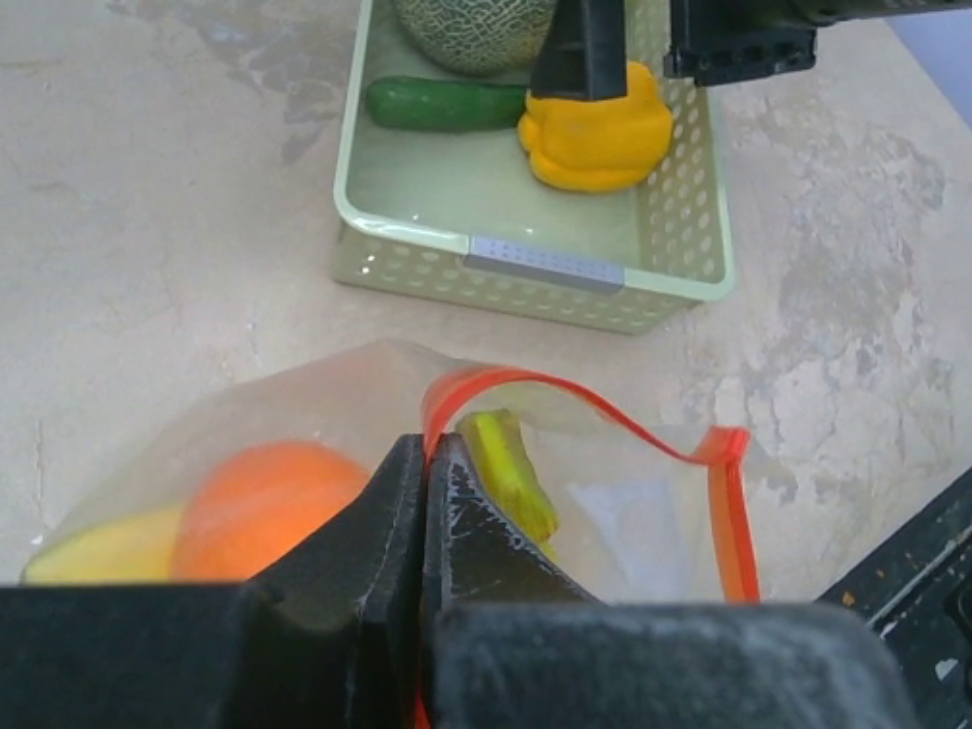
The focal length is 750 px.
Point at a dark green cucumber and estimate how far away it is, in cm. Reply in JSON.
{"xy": [405, 103], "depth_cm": 44.5}
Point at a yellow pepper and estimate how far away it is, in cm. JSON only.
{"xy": [593, 147], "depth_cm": 44.0}
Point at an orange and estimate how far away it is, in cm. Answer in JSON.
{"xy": [267, 485], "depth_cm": 35.4}
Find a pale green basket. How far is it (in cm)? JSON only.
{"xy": [409, 186], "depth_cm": 45.1}
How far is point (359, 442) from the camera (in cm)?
38.1
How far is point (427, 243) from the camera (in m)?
0.343
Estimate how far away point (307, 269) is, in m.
0.412
